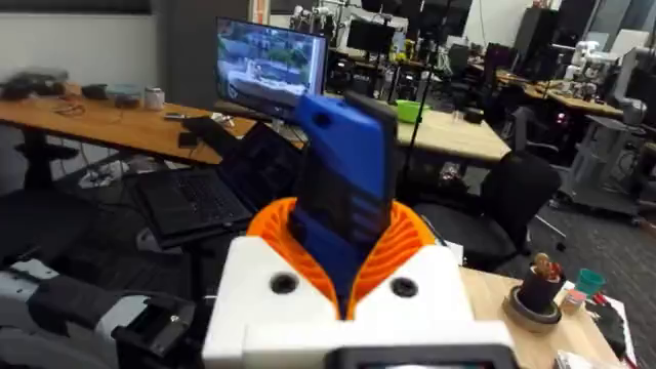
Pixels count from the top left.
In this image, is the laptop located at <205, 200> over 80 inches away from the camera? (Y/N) N
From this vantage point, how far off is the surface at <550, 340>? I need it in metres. It's 0.752 metres away.
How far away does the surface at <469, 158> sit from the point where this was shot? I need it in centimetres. 209.3 centimetres, roughly.
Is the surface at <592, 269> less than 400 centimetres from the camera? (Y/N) Y
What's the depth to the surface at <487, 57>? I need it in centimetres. The surface at <487, 57> sits about 565.0 centimetres away.
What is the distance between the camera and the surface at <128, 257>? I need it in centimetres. About 181.2 centimetres from the camera.
